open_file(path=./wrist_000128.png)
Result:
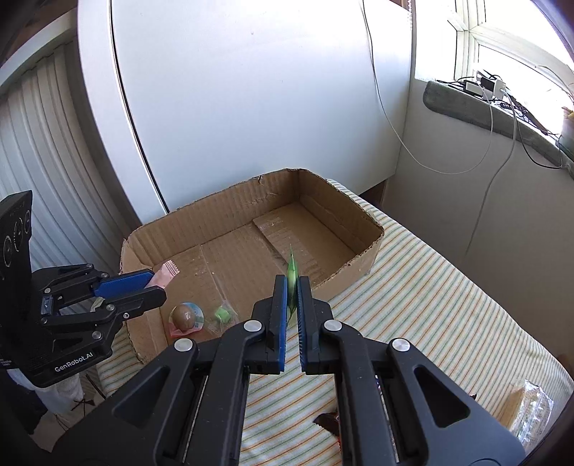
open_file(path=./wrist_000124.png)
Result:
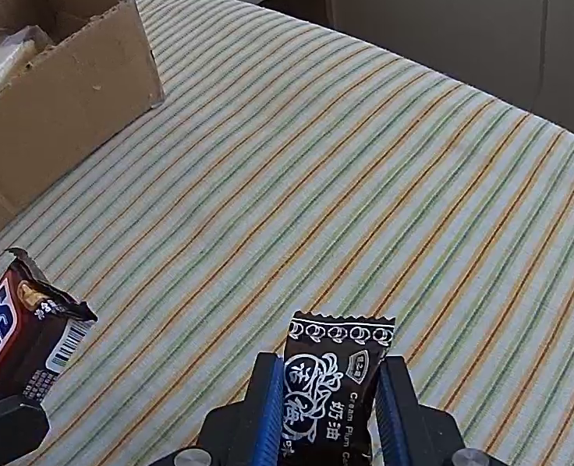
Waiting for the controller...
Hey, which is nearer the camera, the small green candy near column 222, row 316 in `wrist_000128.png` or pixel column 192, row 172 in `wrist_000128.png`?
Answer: small green candy near column 222, row 316 in `wrist_000128.png`
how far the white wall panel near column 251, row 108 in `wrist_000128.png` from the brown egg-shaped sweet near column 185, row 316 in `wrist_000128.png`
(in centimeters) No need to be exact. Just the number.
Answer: 27
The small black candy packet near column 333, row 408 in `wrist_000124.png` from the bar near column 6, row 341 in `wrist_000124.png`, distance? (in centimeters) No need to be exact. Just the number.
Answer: 9
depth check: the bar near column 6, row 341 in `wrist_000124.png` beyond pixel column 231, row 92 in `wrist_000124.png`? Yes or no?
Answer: no
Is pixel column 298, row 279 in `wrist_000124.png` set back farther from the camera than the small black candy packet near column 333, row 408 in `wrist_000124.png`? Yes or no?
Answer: yes
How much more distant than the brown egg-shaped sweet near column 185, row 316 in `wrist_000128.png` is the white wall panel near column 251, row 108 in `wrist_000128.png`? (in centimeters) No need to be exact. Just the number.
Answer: 8
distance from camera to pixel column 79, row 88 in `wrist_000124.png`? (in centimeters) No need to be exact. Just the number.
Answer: 20
